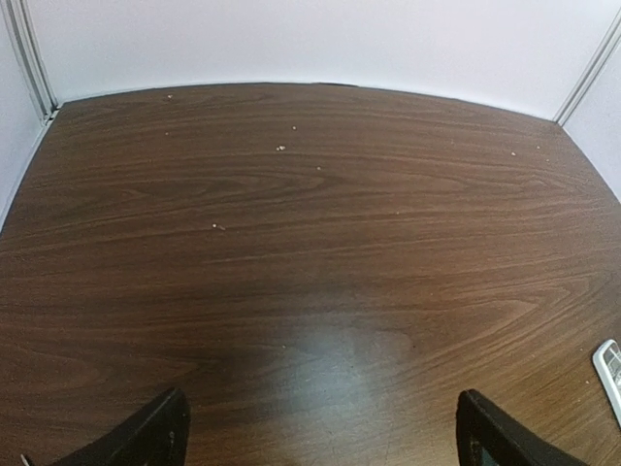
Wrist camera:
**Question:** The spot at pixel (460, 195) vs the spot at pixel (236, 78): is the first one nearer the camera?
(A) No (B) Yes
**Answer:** (B) Yes

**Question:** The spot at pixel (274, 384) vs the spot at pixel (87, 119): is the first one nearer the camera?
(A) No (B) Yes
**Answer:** (B) Yes

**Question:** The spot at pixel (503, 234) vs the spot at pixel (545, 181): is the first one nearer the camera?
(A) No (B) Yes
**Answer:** (B) Yes

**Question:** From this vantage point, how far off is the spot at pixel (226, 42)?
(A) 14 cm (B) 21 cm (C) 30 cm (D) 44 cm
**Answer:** (D) 44 cm

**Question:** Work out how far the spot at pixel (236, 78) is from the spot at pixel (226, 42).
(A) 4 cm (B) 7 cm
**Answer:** (B) 7 cm

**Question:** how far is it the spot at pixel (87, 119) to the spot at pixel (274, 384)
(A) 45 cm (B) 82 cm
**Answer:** (A) 45 cm

